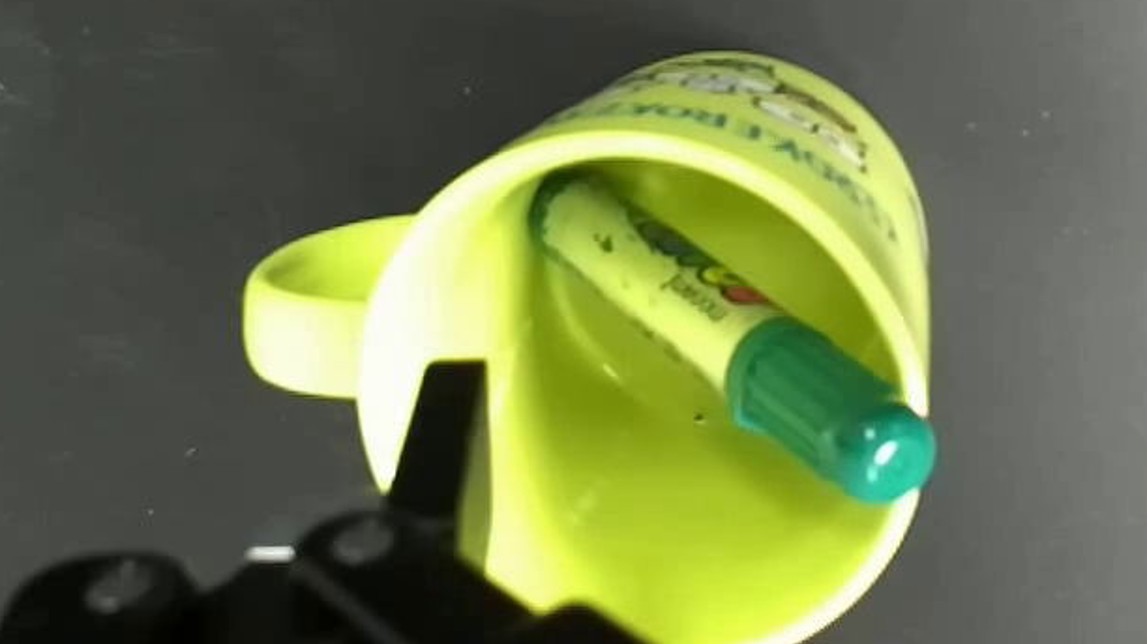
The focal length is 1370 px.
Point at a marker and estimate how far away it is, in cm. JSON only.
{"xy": [806, 397], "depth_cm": 19.2}
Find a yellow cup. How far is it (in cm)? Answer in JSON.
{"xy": [666, 525], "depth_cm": 25.2}
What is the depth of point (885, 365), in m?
0.268
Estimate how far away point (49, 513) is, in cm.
35.7
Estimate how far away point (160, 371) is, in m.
0.337
